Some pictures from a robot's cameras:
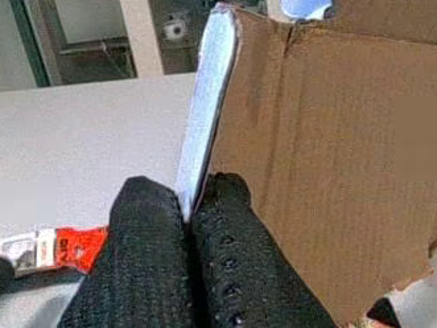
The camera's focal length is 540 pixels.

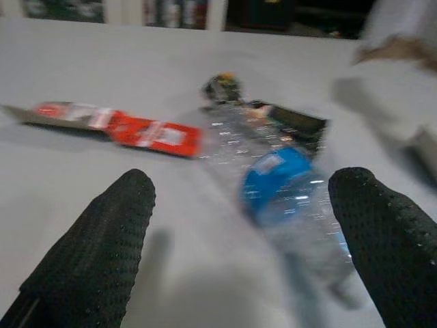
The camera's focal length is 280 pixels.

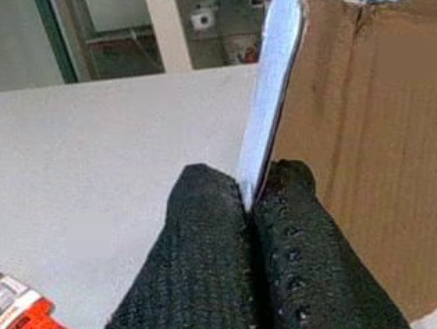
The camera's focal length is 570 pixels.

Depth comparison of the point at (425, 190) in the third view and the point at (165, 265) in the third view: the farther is the point at (425, 190) in the third view.
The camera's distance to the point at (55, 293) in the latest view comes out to 330 millimeters.
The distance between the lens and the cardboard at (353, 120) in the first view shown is 161 millimeters.
